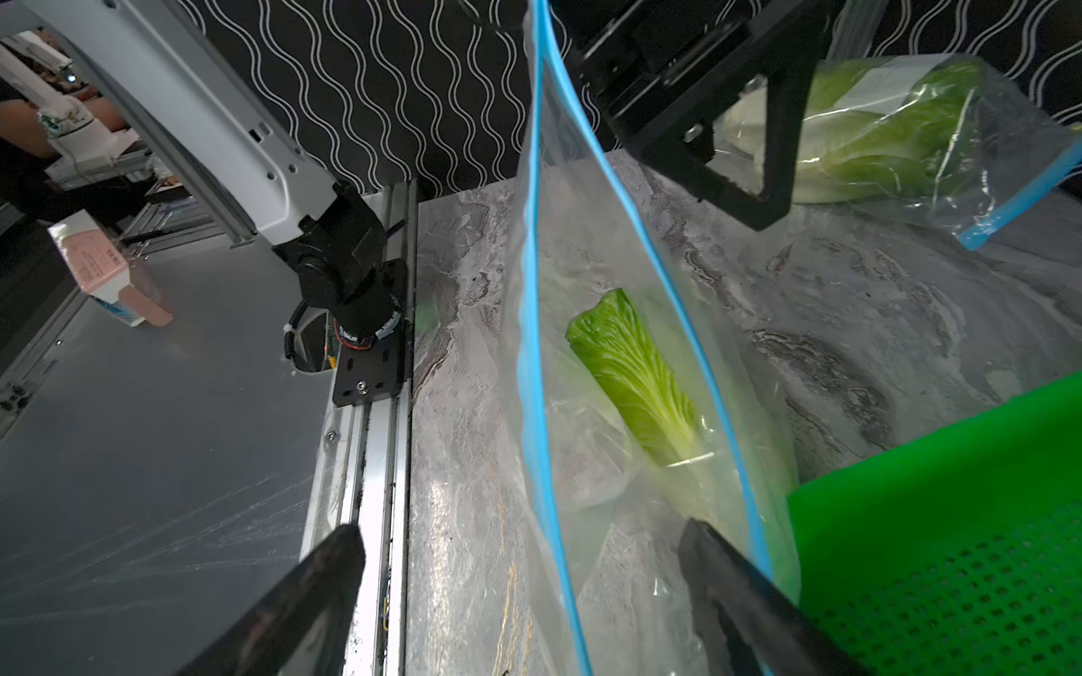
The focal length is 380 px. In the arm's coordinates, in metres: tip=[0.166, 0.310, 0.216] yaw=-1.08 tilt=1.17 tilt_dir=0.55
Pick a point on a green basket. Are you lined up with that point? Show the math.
Green basket: pixel (941, 533)
Spot straight below the gripper: (569, 629)
Offset right in the image ~ 0.238 m
Offset up in the image ~ 0.044 m
Image right, in the arm's axes = (cos(yaw), sin(yaw)) = (cos(-1.08), sin(-1.08)) = (0.471, -0.882)
Image up, in the arm's axes = (-sin(yaw), cos(yaw)) = (0.882, 0.471)
Move = offset right * image right + offset up * image up = 0.238 * (0.471, -0.882) + 0.044 * (0.882, 0.471) = (0.151, -0.189) m
New position = tip + move = (0.166, 0.310) + (0.151, -0.189) = (0.317, 0.121) m
Length of the move = sqrt(0.151**2 + (-0.189)**2) = 0.242 m
Lined up (within 0.02 m)? 0.242 >= 0.02, so no
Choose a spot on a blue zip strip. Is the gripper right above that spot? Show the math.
Blue zip strip: pixel (975, 235)
Spot straight below the gripper: (569, 629)
Offset right in the image ~ 0.350 m
Offset up in the image ~ 0.236 m
Image right, in the arm's axes = (cos(yaw), sin(yaw)) = (cos(-1.08), sin(-1.08)) = (0.471, -0.882)
Image up, in the arm's axes = (-sin(yaw), cos(yaw)) = (0.882, 0.471)
Move = offset right * image right + offset up * image up = 0.350 * (0.471, -0.882) + 0.236 * (0.882, 0.471) = (0.373, -0.198) m
New position = tip + move = (0.166, 0.310) + (0.373, -0.198) = (0.539, 0.112) m
Length of the move = sqrt(0.373**2 + (-0.198)**2) = 0.422 m
Lined up (within 0.02 m)? 0.422 >= 0.02, so no
